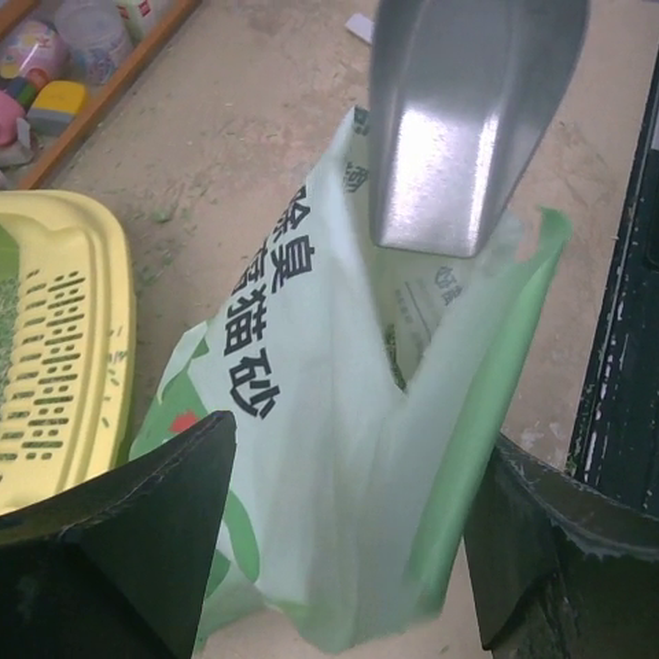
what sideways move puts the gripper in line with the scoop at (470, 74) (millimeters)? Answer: 50 to the right
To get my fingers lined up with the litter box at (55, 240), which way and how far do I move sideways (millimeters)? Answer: 196 to the left
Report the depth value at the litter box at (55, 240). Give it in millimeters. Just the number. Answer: 343
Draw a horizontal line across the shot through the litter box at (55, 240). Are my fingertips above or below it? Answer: below
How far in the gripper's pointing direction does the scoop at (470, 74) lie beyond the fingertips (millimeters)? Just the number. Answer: 147
